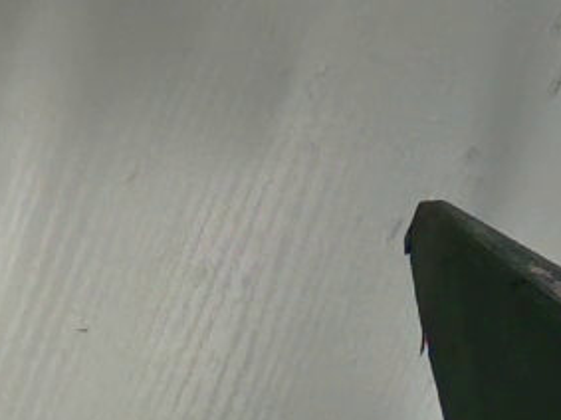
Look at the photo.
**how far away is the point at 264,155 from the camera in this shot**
19.2 cm

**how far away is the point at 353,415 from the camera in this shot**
22.5 cm

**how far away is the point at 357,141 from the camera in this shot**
19.7 cm

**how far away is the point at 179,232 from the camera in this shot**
19.4 cm

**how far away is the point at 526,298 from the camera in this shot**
10.6 cm

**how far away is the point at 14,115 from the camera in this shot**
17.4 cm

